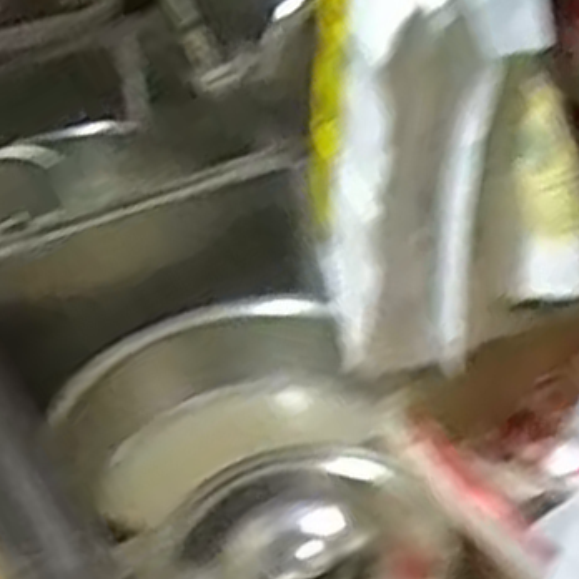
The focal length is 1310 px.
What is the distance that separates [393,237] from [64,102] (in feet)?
3.701

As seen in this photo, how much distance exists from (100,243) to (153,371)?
159 mm

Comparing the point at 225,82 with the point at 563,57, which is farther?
the point at 225,82

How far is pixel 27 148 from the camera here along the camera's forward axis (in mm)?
1709

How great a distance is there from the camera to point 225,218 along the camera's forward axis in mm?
1510

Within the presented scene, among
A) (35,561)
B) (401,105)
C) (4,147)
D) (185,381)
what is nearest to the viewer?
(401,105)

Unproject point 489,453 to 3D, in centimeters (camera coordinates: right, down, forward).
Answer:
(12.9, 10.5, 84.6)

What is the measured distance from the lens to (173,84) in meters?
1.761

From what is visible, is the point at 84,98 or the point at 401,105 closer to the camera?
the point at 401,105

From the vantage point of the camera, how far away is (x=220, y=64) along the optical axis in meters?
1.717

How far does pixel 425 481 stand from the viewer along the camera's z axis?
0.802 meters

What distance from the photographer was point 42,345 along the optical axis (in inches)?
61.31

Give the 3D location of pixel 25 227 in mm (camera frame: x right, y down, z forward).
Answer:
(-275, -67, 1411)

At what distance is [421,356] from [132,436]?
67.5 cm

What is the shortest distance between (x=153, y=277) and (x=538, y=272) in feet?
2.926

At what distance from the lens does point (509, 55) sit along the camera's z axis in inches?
26.80

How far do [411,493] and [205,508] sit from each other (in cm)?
12.8

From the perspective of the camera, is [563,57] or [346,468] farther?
[346,468]

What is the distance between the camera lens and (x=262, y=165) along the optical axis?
146.5cm

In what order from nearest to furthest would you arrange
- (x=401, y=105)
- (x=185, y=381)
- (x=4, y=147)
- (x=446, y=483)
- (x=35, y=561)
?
(x=401, y=105)
(x=446, y=483)
(x=35, y=561)
(x=185, y=381)
(x=4, y=147)

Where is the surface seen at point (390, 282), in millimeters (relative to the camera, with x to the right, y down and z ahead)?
(57, -4, 749)

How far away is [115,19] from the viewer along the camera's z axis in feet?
6.243

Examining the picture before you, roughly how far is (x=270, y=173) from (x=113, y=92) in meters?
0.403
